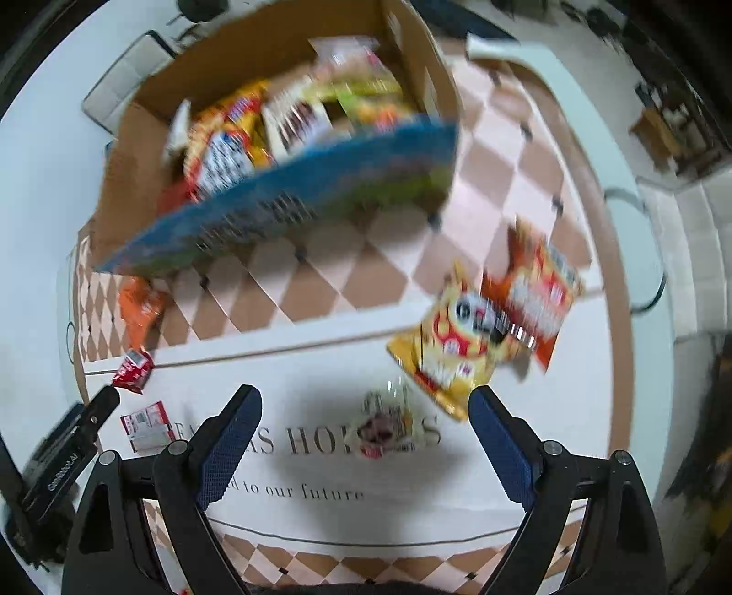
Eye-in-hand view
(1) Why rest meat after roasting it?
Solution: So it keeps its juices
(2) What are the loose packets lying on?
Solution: A table with a brown-and-white diamond pattern
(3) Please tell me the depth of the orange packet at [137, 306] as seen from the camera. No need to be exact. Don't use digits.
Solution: Twenty-eight centimetres.
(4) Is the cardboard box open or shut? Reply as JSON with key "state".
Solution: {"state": "open"}
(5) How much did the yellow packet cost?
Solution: The photo doesn't show what the yellow packet cost.
